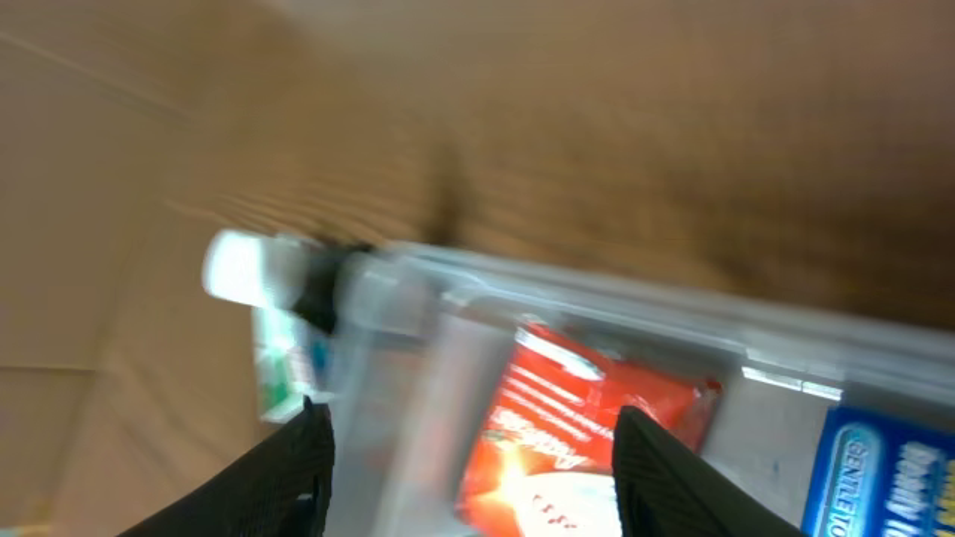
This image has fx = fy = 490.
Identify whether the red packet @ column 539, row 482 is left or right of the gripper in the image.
Right
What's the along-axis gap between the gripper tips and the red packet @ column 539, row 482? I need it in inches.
2.0 inches
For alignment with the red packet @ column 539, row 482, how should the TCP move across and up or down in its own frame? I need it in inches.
0.9 inches to the right / 2.7 inches down
